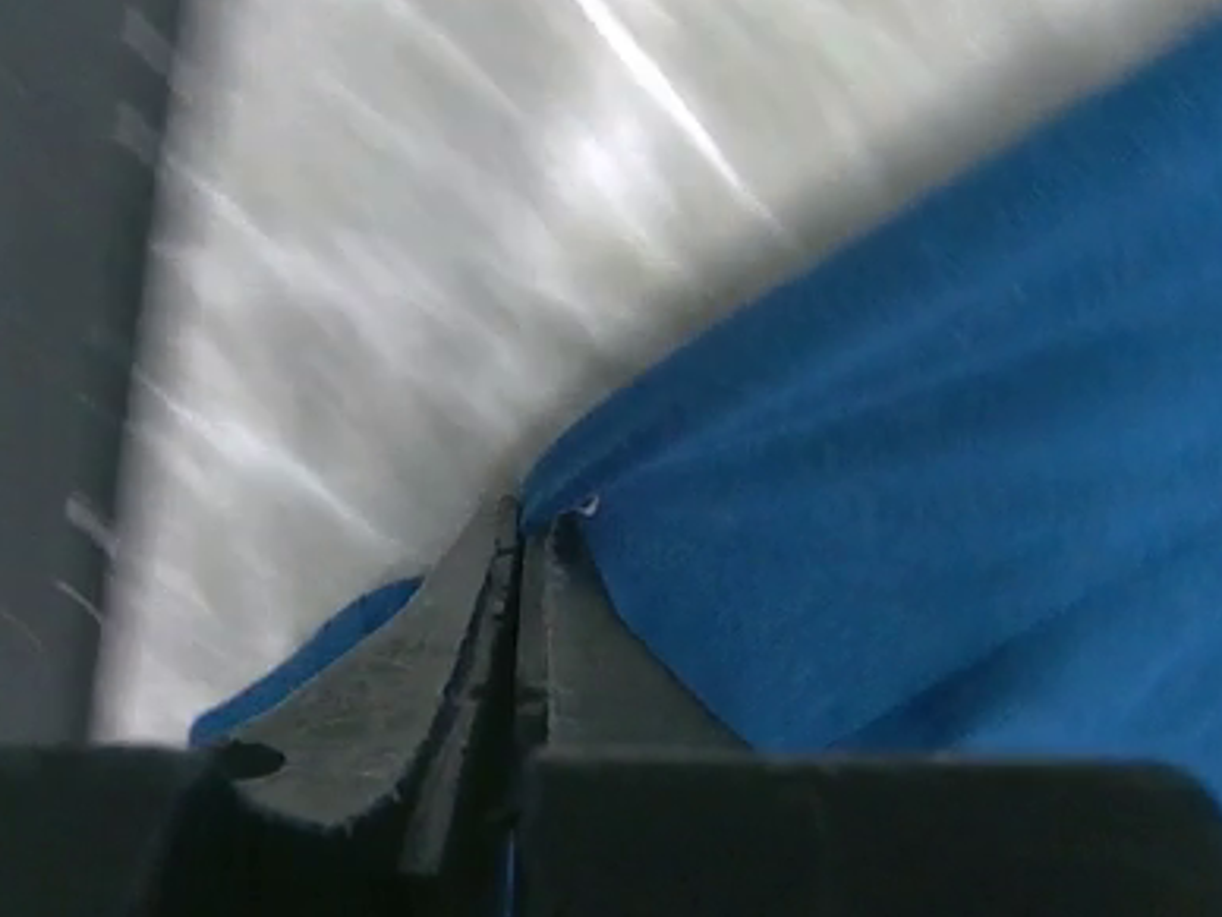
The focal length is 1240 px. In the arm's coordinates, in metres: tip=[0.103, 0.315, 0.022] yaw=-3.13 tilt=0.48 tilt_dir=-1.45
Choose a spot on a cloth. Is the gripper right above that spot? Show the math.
Cloth: at (1151, 449)
Going straight down, the gripper lands at: (533, 493)
Gap right in the image ≈ 0.076 m
Gap up in the image ≈ 0.009 m
Image right, in the arm's axes = (cos(yaw), sin(yaw)) = (cos(-3.13), sin(-3.13)) = (-1.000, -0.012)
Image up, in the arm's axes = (-sin(yaw), cos(yaw)) = (0.012, -1.000)
Move = gap right × image right + gap up × image up = 0.076 × (-1.000, -0.012) + 0.009 × (0.012, -1.000) = (-0.076, -0.010) m
New position = tip + move = (0.103, 0.315) + (-0.076, -0.010) = (0.027, 0.305) m
Length of the move = √((-0.076)² + (-0.010)²) = 0.077 m
Lined up (within 0.02 m)? 0.077 ≥ 0.02, so no
